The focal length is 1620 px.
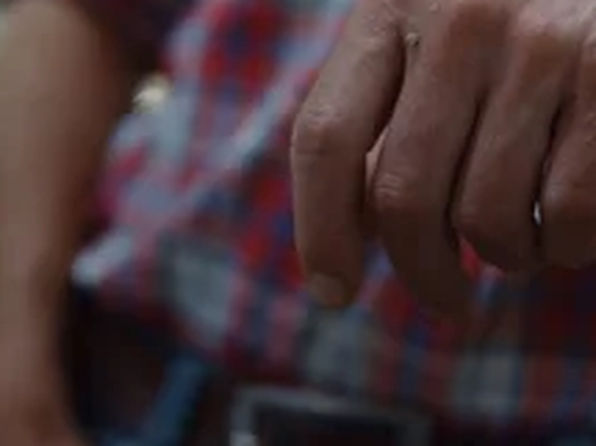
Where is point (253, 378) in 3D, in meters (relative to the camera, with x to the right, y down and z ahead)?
(-0.02, 0.06, 0.67)

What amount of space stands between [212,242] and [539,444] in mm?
162

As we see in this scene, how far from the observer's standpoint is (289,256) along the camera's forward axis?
25.6 inches

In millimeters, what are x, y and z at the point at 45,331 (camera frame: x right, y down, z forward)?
(-120, 51, 767)

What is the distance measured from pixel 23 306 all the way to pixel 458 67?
1.39 feet

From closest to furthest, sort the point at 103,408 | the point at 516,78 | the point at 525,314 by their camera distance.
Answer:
1. the point at 516,78
2. the point at 525,314
3. the point at 103,408

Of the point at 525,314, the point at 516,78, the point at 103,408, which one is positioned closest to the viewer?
the point at 516,78

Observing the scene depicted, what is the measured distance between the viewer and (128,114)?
83 centimetres

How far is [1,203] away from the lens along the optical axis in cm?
82

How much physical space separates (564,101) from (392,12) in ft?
0.18

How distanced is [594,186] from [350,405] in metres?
0.26

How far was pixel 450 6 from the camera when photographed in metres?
0.39

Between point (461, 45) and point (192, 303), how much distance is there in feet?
1.03

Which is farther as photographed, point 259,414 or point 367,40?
point 259,414

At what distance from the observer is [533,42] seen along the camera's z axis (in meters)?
0.38

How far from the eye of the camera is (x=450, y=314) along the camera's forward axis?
1.56ft

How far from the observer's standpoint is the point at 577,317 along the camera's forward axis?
0.58 meters

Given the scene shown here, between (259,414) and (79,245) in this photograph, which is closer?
(259,414)

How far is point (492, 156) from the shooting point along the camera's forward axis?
1.27 ft

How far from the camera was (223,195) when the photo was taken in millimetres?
673

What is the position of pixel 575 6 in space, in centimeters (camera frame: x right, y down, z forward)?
(7, -5, 39)

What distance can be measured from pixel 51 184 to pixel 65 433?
0.43 ft

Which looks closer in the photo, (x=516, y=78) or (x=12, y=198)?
(x=516, y=78)
